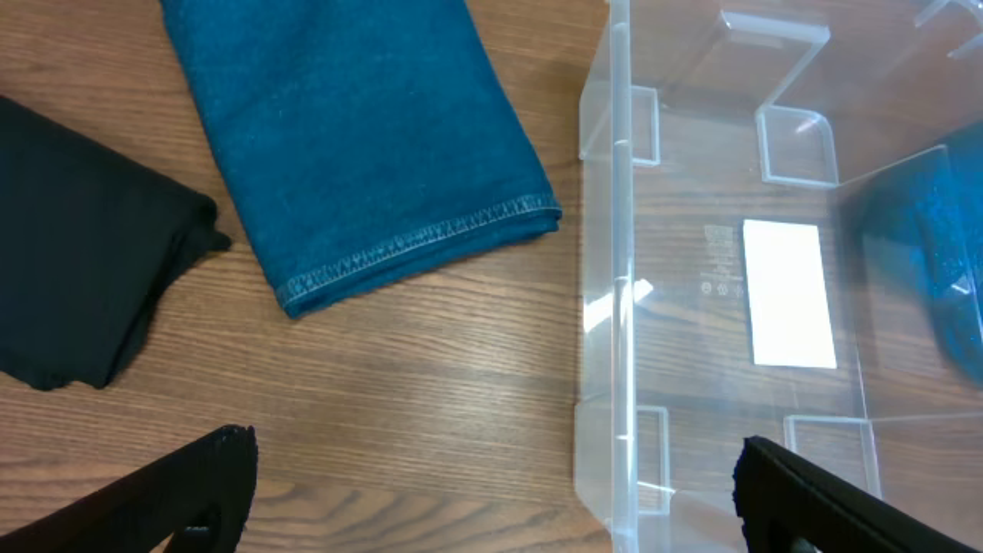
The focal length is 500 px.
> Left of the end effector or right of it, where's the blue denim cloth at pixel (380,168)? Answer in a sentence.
From the hand's current position, the blue denim cloth at pixel (380,168) is to the left.
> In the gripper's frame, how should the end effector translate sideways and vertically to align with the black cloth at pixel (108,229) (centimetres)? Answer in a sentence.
The alignment correction needed for the black cloth at pixel (108,229) in gripper coordinates is 25.1 centimetres to the left and 4.1 centimetres down.
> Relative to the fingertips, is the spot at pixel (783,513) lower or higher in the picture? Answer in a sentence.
In the picture, the spot at pixel (783,513) appears lower than the fingertips.
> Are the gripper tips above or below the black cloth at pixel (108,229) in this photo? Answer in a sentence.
The gripper tips appear below the black cloth at pixel (108,229) in the photo.
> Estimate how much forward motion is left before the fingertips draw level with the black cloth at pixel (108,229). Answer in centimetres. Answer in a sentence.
Projected onto the approach axis, the distance from the fingertips to the black cloth at pixel (108,229) comes to 23.1 centimetres.
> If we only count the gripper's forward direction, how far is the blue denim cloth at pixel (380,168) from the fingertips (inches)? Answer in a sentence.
The approach depth from the fingertips to the blue denim cloth at pixel (380,168) is about 10.7 inches.
